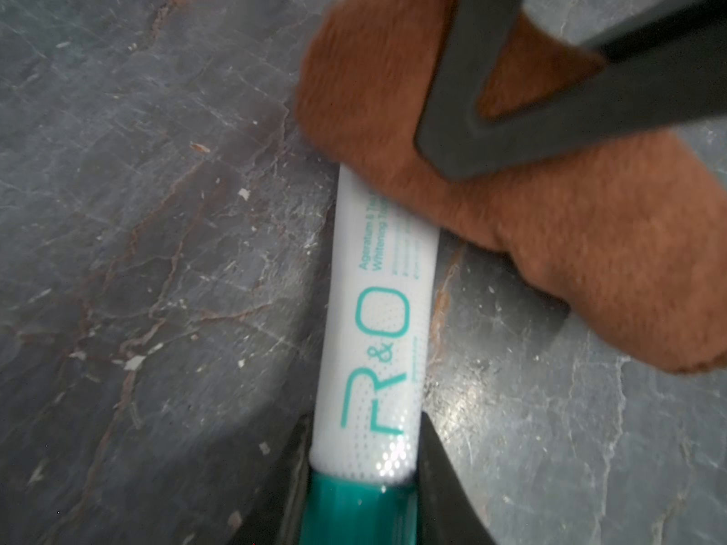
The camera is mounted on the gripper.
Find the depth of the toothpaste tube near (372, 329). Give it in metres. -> 0.082 metres
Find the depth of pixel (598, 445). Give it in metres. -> 0.120 metres
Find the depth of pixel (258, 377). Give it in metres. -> 0.100 metres
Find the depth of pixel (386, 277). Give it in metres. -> 0.088 metres
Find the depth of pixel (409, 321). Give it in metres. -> 0.085 metres
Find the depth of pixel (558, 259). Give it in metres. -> 0.082 metres
